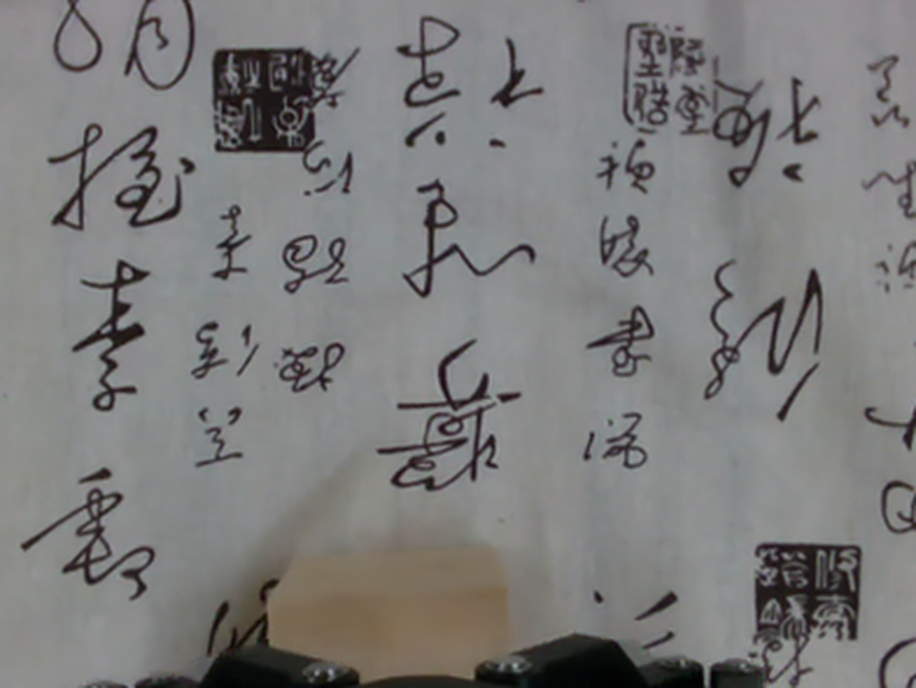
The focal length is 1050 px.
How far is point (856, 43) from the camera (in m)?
0.310
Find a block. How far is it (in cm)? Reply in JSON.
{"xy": [397, 614], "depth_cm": 26.0}
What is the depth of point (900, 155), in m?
0.312
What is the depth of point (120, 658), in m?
0.315
